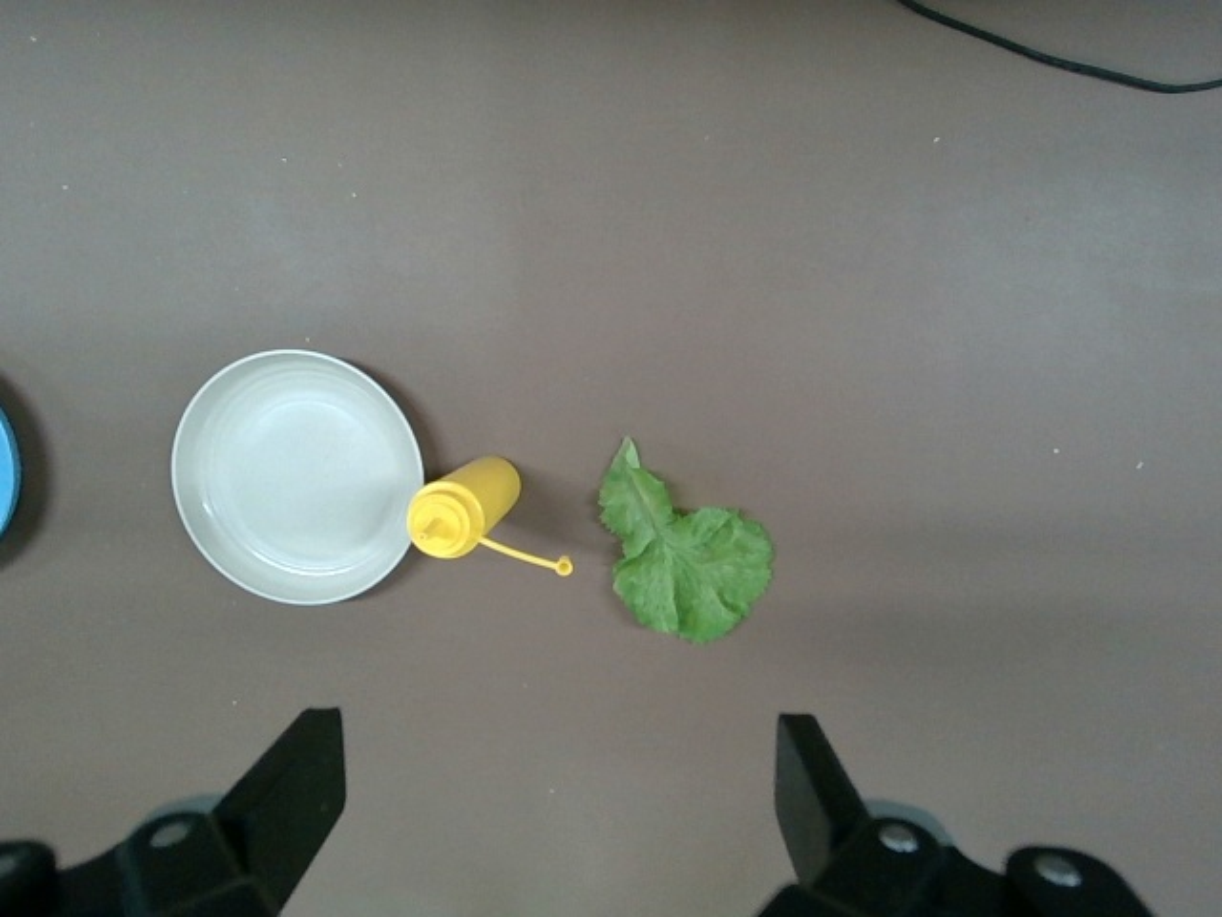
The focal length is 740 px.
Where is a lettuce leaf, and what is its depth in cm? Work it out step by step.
Pixel: (694, 572)
Opposite edges: (601, 509), (751, 607)
Span in pixels = √((751 - 601)² + (607 - 509)²) = 179 px
Real span ≈ 14.2 cm
Distance from the camera = focal length × real span / span in pixels = 740 × 14.2 / 179 = 58.7 cm
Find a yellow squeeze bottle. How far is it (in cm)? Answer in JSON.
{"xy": [455, 511], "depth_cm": 43.7}
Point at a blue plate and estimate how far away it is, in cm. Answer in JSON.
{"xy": [10, 463], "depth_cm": 58.3}
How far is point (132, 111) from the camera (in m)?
0.554
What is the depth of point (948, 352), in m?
0.554
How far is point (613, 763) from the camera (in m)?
0.614
